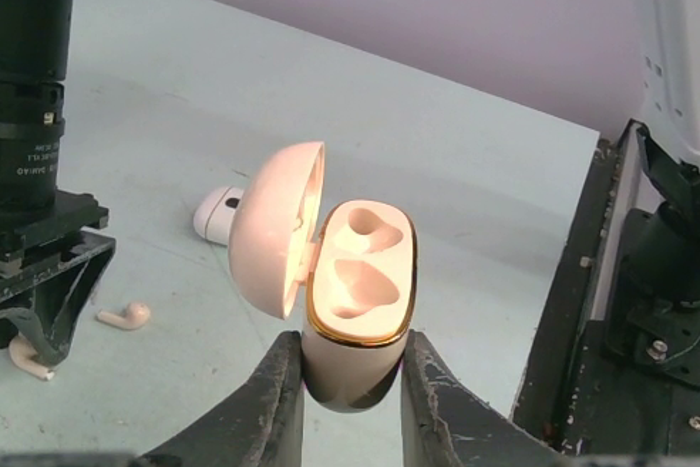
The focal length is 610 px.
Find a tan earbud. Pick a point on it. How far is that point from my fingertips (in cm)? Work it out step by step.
Where the fingertips would meet: at (358, 343), depth ≈ 14.9 cm
Tan earbud: at (131, 319), depth ≈ 36.8 cm
Forward = object depth − fingertip depth = 36.8 − 14.9 = 21.9 cm
Right of the fingertips ≈ -14.1 cm
Down from the fingertips ≈ 1.2 cm
Total distance = √(forward² + right² + down²) = √(21.9² + (-14.1)² + 1.2²) = 26.1 cm
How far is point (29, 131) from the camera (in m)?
0.25
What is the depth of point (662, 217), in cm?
44.2
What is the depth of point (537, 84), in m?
0.74
